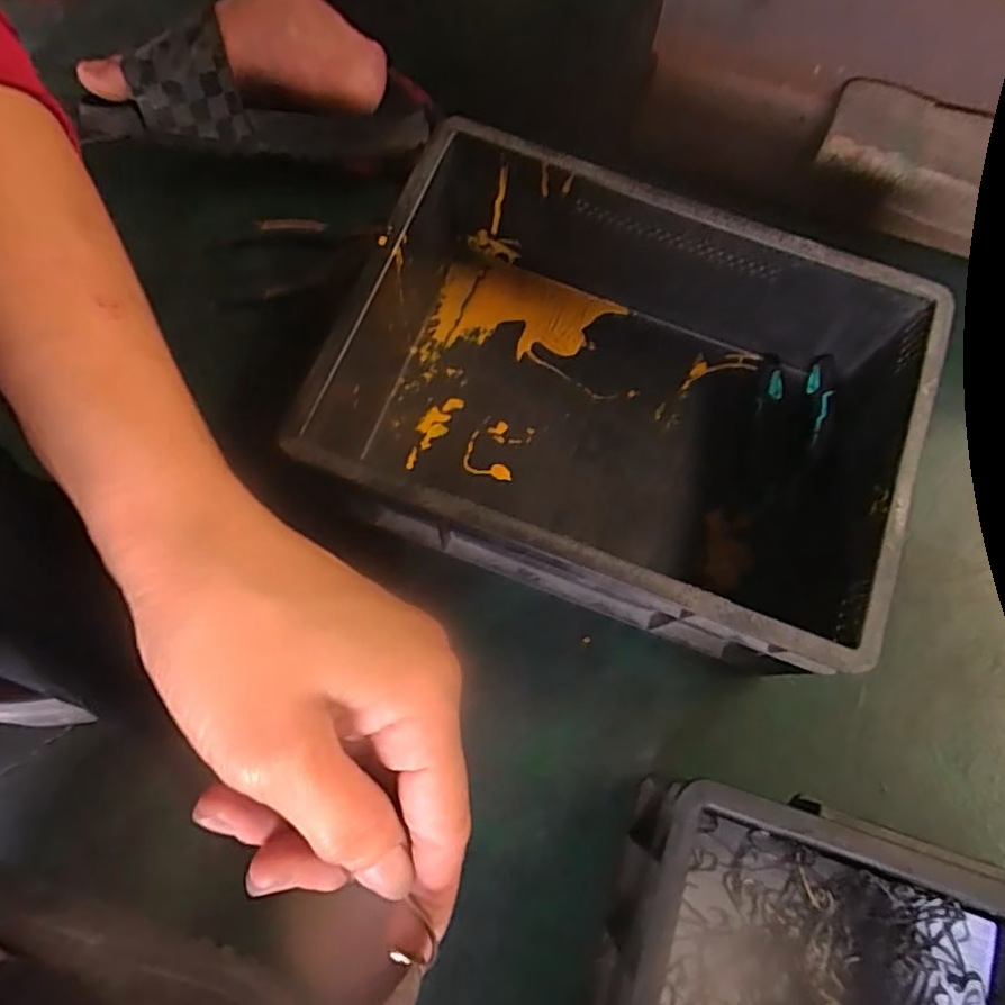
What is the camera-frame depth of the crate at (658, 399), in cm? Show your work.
Opposite edges: (324, 340), (903, 543)
Real size across the line of sight: about 40.4 cm
Size in the image = sqrt((903 - 324)^2 + (543 - 340)^2) = 614 px
Focal length: about 700 px
Distance from the camera = focal length * real size / size in the image = 700 * 40.4 / 614 = 46.1 cm
